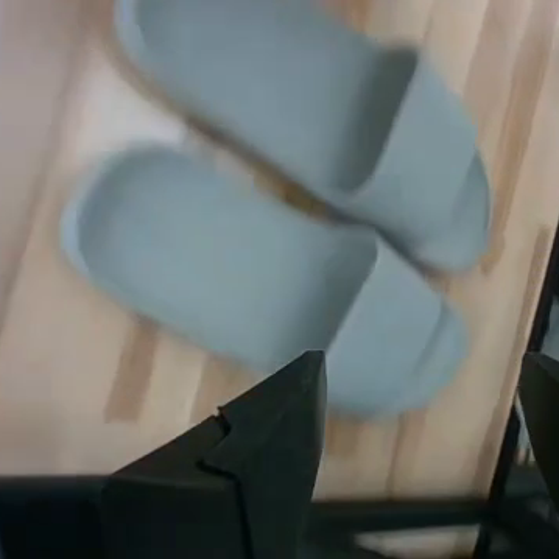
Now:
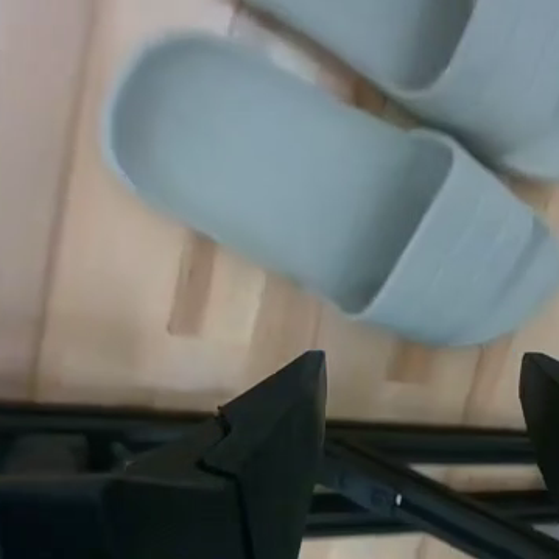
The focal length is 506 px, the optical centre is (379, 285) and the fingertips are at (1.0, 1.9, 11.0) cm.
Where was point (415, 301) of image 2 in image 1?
[347, 375]
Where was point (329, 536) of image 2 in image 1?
out of view
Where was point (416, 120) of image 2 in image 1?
[343, 219]
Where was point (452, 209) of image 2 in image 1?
[378, 292]
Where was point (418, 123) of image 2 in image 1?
[344, 222]
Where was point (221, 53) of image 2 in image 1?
[180, 164]
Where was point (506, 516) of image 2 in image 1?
out of view
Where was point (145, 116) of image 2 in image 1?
[110, 214]
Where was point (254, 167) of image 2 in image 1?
[205, 258]
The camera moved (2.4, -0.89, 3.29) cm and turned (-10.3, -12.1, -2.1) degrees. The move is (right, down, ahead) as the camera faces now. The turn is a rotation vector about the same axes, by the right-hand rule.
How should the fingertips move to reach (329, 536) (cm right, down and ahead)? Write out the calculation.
In image 1: out of view, so can't triangulate
Estimated depth: about 32.3 cm
Right of the camera: about -3.2 cm
Down from the camera: about 16.2 cm
From the fingertips = (right, down, depth) - fingertips = (-3.2, 16.2, 32.3) - (1.0, 1.9, 11.0) = (-4.2, 14.3, 21.3) cm
Between the fingers? no
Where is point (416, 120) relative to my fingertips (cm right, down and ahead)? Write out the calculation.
In image 1: (343, 219)
Lens distortion: small
Corrected for the turn = (343, 219) rotated by (10.3, 12.1, 2.1) degrees = (456, 123)
Disparity in x = 456 - 416 = 40 px
Pixels from centre = 456 - 379 = 77 px
Depth = (focal length * move right - pixels from centre * move ahead) / disparity = (506 * 2.4 - 77 * 3.29) / 40 = (1214.4 - 253.33) / 40 = 961.07 / 40 = 24.0 cm
Right of the camera = (x - centre x) * depth / focal length = (416 - 379) * 24.0 / 506 = 1.8 cm
Down from the camera = (y - centre y) * depth / focal length = (120 - 285) * 24.0 / 506 = -7.8 cm
From the fingertips = (right, down, depth) - fingertips = (1.8, -7.8, 24.0) - (1.0, 1.9, 11.0) = (0.8, -9.7, 13.0) cm
Between the fingers? no
